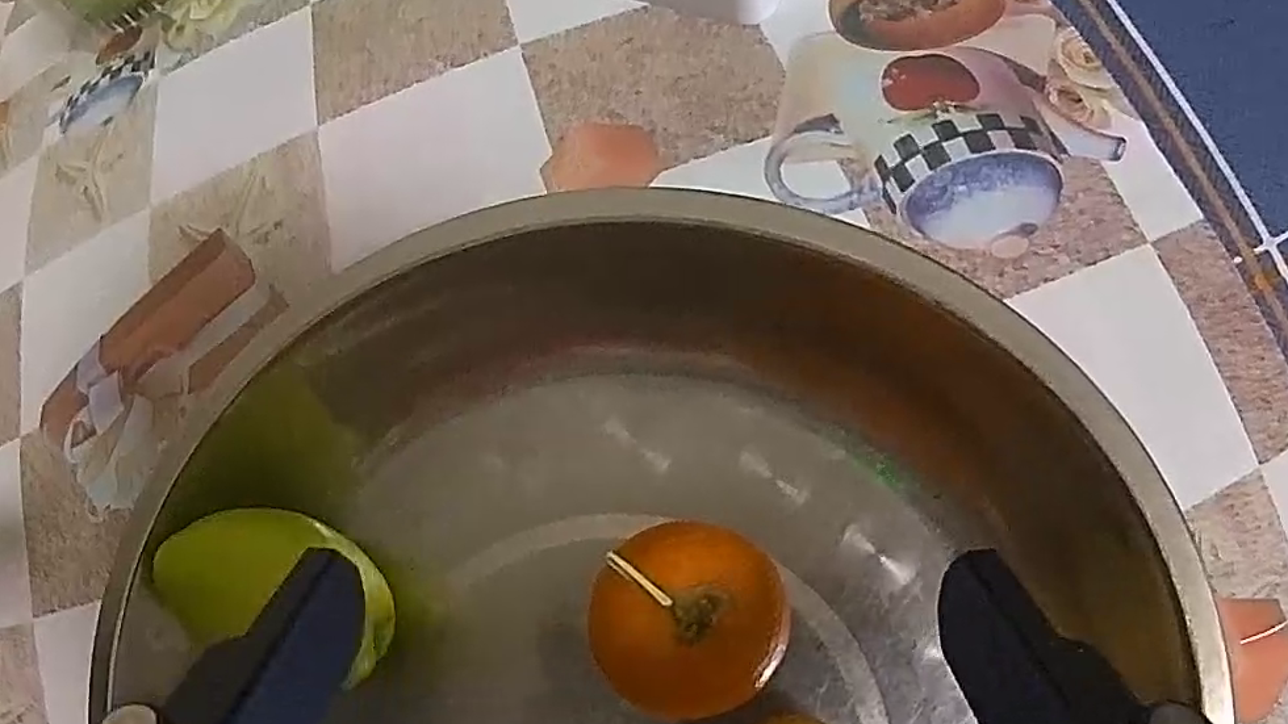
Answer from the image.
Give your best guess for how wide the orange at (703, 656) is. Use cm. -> ~3.6 centimeters
